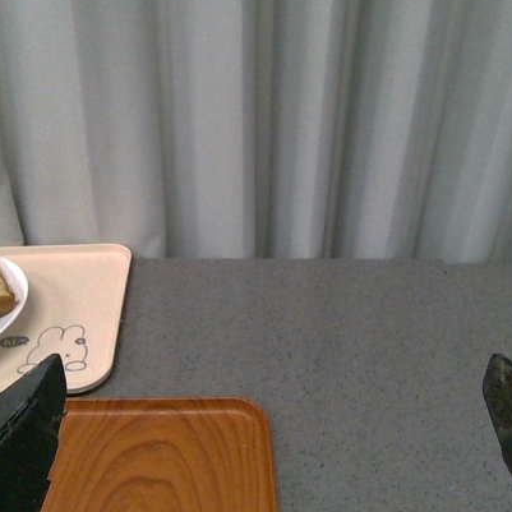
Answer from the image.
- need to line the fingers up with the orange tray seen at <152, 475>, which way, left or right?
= left
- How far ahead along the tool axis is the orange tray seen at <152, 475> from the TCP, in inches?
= 7.0
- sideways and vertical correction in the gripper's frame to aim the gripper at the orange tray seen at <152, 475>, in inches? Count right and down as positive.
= (-2.5, 11.0)
